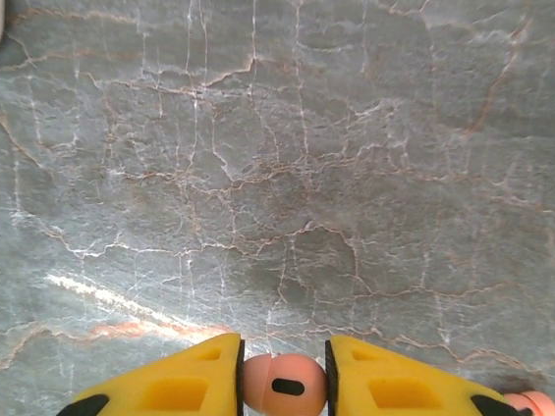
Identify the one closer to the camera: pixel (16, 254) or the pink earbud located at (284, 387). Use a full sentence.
The nearer to the camera, of pixel (16, 254) and the pink earbud located at (284, 387), is the pink earbud located at (284, 387).
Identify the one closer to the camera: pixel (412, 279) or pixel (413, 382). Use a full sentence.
The nearer to the camera, of pixel (412, 279) and pixel (413, 382), is pixel (413, 382).
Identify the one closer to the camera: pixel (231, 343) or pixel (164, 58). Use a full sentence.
The nearer to the camera, of pixel (231, 343) and pixel (164, 58), is pixel (231, 343).
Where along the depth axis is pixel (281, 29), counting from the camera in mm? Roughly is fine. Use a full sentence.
Seen from the camera, pixel (281, 29) lies at a depth of 127 mm.
